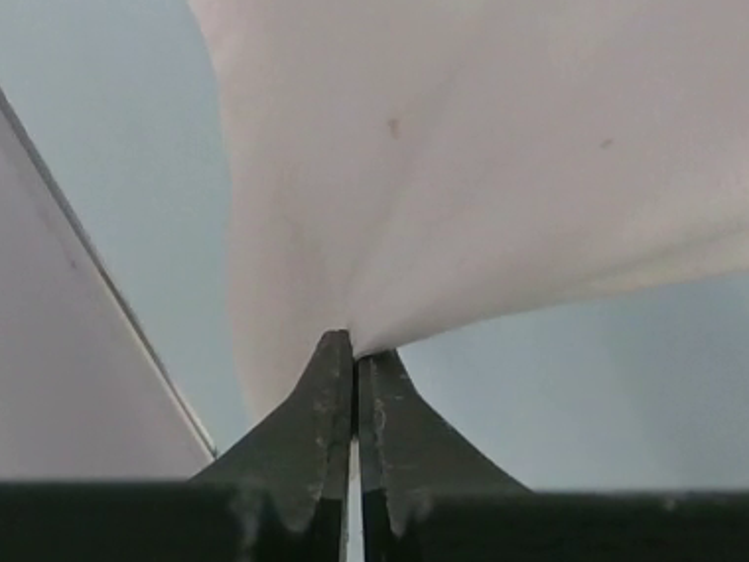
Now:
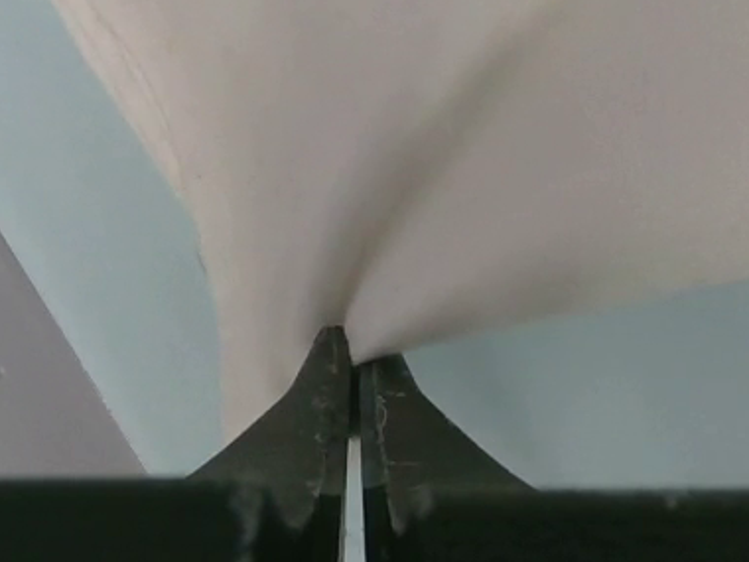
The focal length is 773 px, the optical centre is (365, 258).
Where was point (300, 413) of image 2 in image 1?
on the gripper
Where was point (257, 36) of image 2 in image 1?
out of view
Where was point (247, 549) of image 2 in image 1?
on the gripper
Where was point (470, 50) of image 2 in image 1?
out of view
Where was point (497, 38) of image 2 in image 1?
out of view
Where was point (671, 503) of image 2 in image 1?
on the gripper
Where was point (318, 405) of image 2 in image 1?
on the gripper
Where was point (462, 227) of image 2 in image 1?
out of view
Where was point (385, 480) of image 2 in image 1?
on the gripper
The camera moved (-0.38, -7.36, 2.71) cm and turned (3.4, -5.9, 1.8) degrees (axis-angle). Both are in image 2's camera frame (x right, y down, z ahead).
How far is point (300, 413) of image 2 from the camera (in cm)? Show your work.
Match in image 1: it moves with the camera, so can't triangulate
Estimated depth ≈ 10.1 cm
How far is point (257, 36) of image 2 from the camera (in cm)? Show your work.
Match in image 1: out of view, so can't triangulate
Estimated depth ≈ 18.1 cm
